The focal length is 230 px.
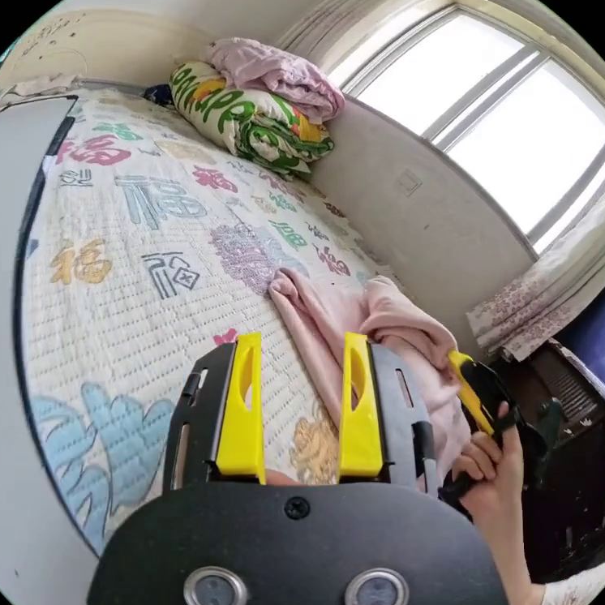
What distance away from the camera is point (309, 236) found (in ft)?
2.933

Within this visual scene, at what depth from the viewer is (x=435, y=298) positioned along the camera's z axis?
1.365 m

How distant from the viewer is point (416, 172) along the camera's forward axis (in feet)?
4.366

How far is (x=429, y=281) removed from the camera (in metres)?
1.384

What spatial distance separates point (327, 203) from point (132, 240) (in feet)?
5.061

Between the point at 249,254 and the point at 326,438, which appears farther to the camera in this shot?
the point at 249,254

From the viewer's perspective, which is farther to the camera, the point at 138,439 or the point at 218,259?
the point at 218,259

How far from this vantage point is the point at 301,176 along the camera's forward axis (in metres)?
1.662

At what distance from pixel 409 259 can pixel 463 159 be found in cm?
104.7

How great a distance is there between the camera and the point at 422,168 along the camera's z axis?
130.3 cm

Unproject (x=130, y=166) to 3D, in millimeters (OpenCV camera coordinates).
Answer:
(-468, -390, 464)

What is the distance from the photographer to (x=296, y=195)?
1297 mm

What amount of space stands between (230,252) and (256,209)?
1.120ft

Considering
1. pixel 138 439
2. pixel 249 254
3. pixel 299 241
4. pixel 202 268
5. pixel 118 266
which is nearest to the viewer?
pixel 138 439

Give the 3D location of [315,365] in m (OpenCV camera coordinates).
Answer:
(0.021, 0.105, 0.371)

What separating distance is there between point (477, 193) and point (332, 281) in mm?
1313

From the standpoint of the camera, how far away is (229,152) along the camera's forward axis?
119.1 cm

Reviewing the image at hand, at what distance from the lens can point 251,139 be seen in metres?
1.177

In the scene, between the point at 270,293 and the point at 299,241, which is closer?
the point at 270,293

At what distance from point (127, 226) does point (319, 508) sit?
1.556 feet

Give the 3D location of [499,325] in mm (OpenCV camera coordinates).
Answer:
(1019, 88, 919)

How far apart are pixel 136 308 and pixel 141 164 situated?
550 mm

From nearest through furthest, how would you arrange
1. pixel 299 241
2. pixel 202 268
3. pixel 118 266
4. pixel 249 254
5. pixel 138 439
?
pixel 138 439 < pixel 118 266 < pixel 202 268 < pixel 249 254 < pixel 299 241
